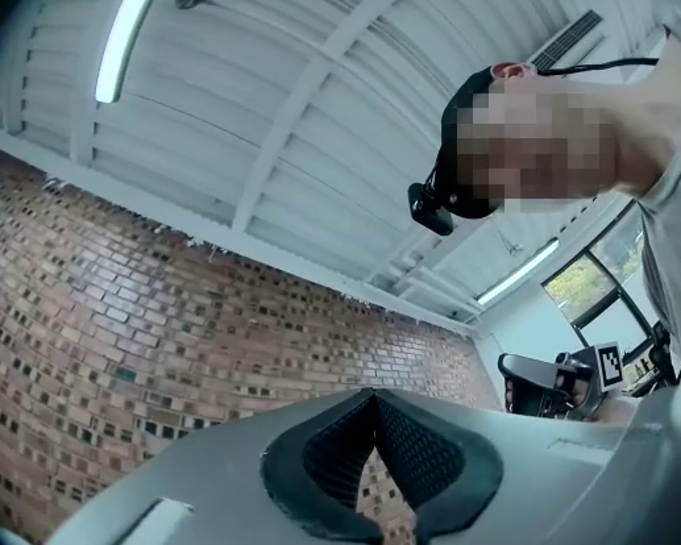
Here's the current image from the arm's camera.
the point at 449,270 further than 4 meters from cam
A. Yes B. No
B
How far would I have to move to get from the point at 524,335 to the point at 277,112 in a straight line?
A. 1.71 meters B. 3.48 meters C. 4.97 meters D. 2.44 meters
B
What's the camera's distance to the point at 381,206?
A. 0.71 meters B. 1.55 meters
B
